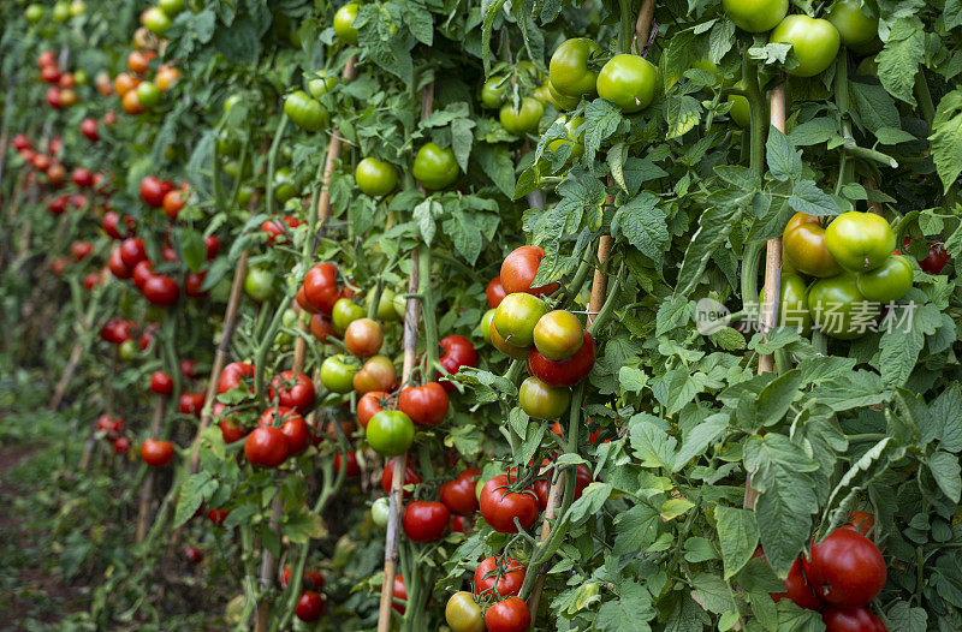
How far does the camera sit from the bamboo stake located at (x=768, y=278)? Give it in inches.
41 inches, roughly.
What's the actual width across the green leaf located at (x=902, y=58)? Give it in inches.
Roughly 2 inches.
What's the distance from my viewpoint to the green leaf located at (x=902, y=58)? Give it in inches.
Close to 40 inches.
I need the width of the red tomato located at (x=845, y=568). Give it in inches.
3 inches
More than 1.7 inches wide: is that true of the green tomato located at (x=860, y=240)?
yes
